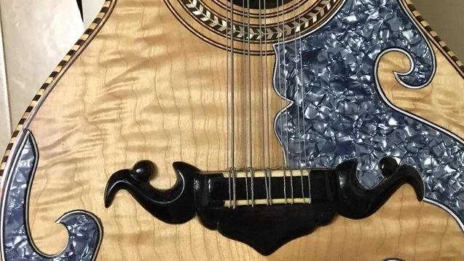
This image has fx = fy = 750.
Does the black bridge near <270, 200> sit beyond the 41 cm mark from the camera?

yes

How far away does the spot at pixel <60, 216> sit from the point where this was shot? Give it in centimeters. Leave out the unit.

52.1

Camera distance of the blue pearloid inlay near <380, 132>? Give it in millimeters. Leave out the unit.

554

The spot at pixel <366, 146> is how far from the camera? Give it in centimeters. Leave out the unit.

55.2

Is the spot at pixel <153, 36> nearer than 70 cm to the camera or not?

yes

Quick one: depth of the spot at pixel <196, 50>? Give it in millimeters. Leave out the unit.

555

